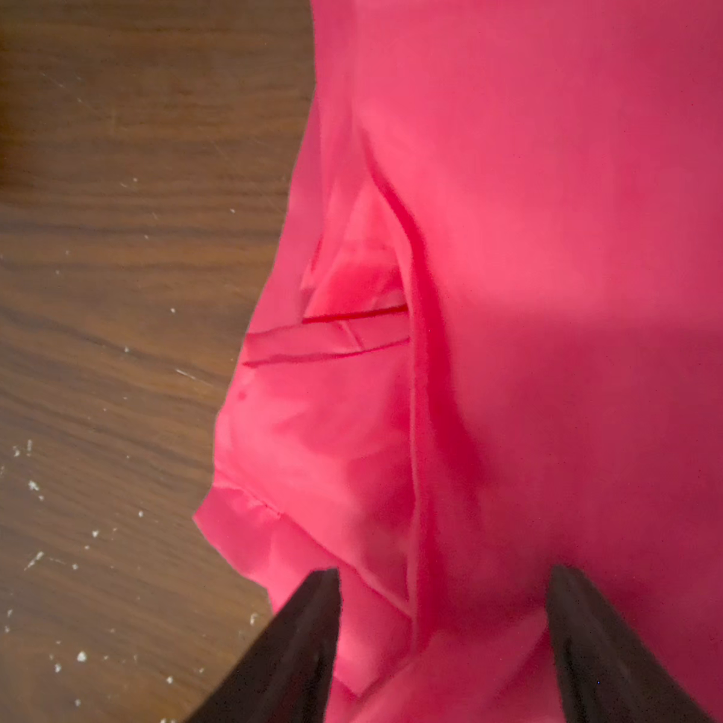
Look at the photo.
In gripper-forward terms, how far away is the pink garment located at x=616, y=342 from the tips (mm)? 21
What horizontal-and-vertical displacement aligns the gripper with the pink garment located at x=616, y=342 (mm)? 39 right / 51 up
